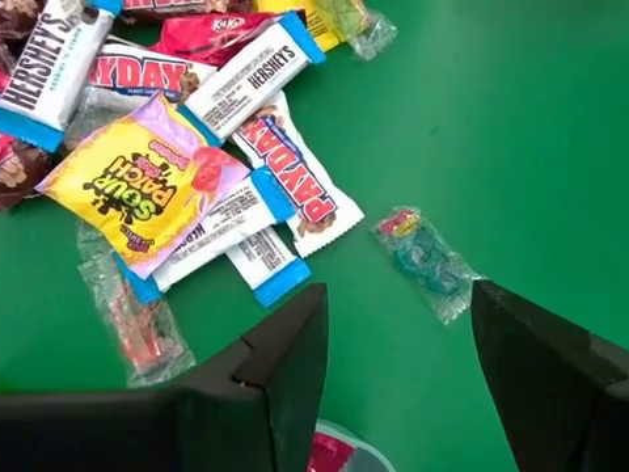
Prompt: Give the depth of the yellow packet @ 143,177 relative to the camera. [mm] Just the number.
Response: 221

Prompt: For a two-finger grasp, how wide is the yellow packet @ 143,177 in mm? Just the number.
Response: 72

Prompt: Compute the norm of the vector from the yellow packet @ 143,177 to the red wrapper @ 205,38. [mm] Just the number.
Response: 89

